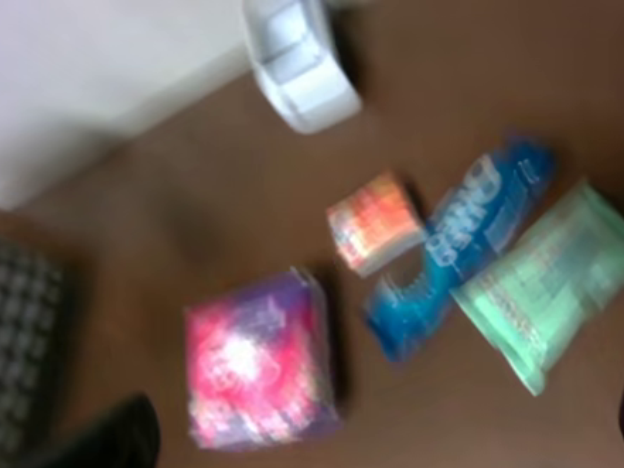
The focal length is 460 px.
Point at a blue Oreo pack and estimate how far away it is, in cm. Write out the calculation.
Position in the image: (483, 211)
Endpoints: (378, 337), (539, 146)
Span in the image = √((539 − 378)² + (337 − 146)²) = 250 px
Physical span ≈ 19.9 cm
Depth = focal length × physical span / span in the image = 460 × 19.9 / 250 = 36.6 cm
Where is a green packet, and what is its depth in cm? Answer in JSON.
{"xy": [580, 255], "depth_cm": 29.7}
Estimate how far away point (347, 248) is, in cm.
39.8
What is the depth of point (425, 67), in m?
0.469
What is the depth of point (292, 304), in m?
0.379
